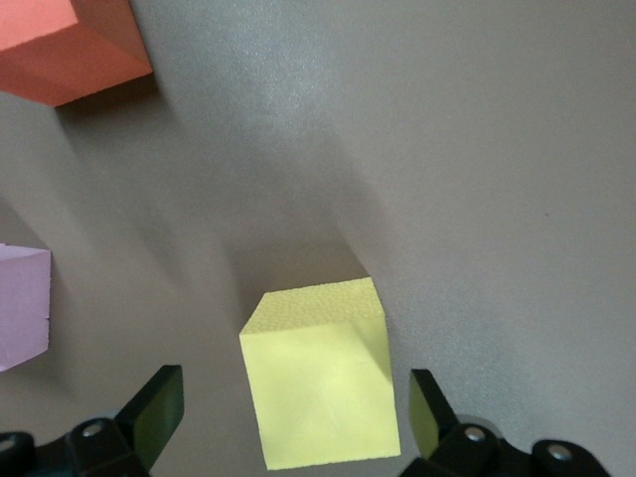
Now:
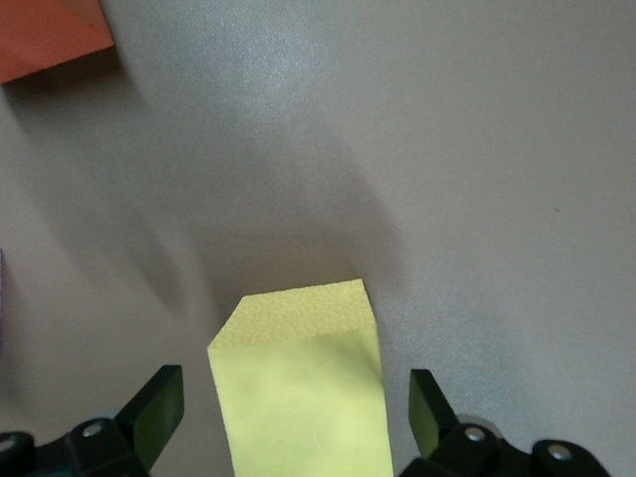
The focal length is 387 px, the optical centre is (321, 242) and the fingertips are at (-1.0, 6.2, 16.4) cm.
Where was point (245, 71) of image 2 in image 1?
[267, 93]
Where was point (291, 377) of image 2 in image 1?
[310, 360]
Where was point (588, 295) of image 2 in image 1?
[577, 292]
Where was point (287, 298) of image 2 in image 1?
[305, 294]
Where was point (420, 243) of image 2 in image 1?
[423, 245]
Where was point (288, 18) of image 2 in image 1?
[305, 47]
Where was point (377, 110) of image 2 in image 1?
[384, 127]
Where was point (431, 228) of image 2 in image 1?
[433, 231]
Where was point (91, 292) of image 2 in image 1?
[130, 290]
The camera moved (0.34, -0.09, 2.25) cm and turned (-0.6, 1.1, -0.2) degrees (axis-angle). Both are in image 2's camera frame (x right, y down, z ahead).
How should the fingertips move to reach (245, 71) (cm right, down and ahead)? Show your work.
In image 1: (267, 93)
Lens distortion: small
Without the rotation = (267, 93) rotated by (0.6, -1.1, 0.2) degrees = (260, 88)
Disparity in y = 88 - 71 = 17 px
Pixels from centre = 88 - 242 = -154 px
Depth = (focal length * move down - pixels from centre * move ahead) / disparity = (387 * (-0.09) - (-154) * 2.25) / 17 = (-34.83 - (-346.5)) / 17 = 311.67 / 17 = 18.3 cm
Right of the camera = (x - centre x) * depth / focal length = (245 - 321) * 18.3 / 387 = -3.6 cm
Down from the camera = (y - centre y) * depth / focal length = (71 - 242) * 18.3 / 387 = -8.1 cm
Offset = (right, down, depth) - fingertips = (-3.6, -8.1, 18.3) - (-1.0, 6.2, 16.4) = (-2.6, -14.3, 1.9) cm
Would closing now pinch that exact spot? no
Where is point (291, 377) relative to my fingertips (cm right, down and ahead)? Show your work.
In image 1: (310, 360)
Lens distortion: small
Without the rotation = (310, 360) rotated by (0.6, -1.1, 0.2) degrees = (302, 356)
Disparity in y = 356 - 377 = -21 px
Pixels from centre = 356 - 242 = 114 px
Depth = (focal length * move down - pixels from centre * move ahead) / disparity = (387 * (-0.09) - 114 * 2.25) / (-21) = (-34.83 - 256.5) / (-21) = -291.33 / (-21) = 13.9 cm
Right of the camera = (x - centre x) * depth / focal length = (291 - 321) * 13.9 / 387 = -1.1 cm
Down from the camera = (y - centre y) * depth / focal length = (377 - 242) * 13.9 / 387 = 4.8 cm
Offset = (right, down, depth) - fingertips = (-1.1, 4.8, 13.9) - (-1.0, 6.2, 16.4) = (-0.1, -1.4, -2.5) cm
Would closing now pinch that exact spot? maybe
